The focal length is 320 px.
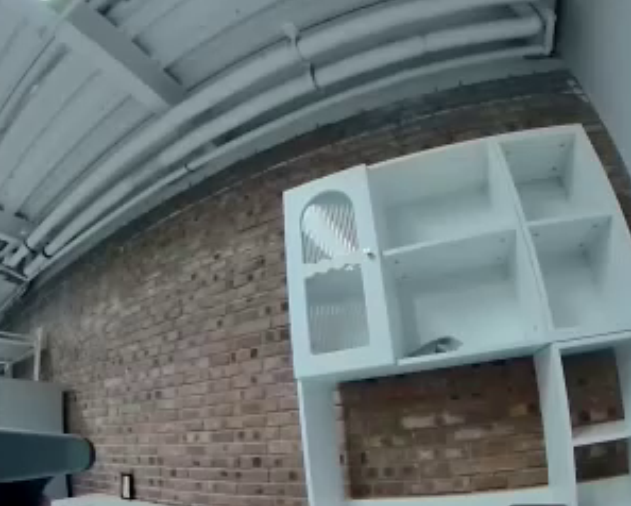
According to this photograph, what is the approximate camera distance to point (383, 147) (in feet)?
4.80

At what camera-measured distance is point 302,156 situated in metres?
1.65

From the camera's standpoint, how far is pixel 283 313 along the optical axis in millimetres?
1338

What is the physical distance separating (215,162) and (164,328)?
96.8cm

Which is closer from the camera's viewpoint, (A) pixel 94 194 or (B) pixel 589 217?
(B) pixel 589 217

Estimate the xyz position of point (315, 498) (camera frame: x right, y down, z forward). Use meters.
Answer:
(-0.015, 0.676, 0.718)

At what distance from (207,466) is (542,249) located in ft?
5.24

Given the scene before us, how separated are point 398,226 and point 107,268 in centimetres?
201.4

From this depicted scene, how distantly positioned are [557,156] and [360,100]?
978 millimetres

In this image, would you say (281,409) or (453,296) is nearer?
(453,296)

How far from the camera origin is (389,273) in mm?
960

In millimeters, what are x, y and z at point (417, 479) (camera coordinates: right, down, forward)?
(340, 741, 848)

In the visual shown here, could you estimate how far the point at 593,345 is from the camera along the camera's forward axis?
609 millimetres

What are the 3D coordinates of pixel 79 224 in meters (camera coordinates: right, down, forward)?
(-1.592, -0.283, 2.030)

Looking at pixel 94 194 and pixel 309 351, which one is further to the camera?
pixel 94 194

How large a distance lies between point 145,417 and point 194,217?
3.731ft

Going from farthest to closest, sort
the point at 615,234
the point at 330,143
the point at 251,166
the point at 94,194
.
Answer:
the point at 94,194, the point at 251,166, the point at 330,143, the point at 615,234

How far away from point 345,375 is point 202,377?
84.0 cm

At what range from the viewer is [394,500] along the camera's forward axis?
78.6 cm

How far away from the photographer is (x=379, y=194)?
1.11 meters

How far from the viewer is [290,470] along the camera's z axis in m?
1.04

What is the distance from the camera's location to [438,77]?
1476 millimetres

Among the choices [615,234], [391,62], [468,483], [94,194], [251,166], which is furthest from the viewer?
[94,194]
